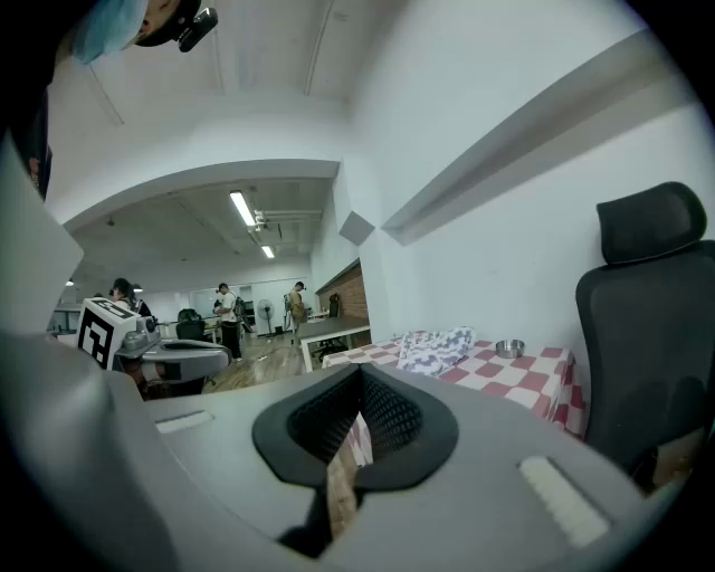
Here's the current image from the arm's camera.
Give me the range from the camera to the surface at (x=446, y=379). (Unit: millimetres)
413

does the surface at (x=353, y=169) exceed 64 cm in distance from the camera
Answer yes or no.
yes

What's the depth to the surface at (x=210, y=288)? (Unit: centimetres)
468.1

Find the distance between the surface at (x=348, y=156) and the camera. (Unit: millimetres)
1149

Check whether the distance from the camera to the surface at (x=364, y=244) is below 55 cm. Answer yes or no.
no

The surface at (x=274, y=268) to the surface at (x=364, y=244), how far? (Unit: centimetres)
507.9

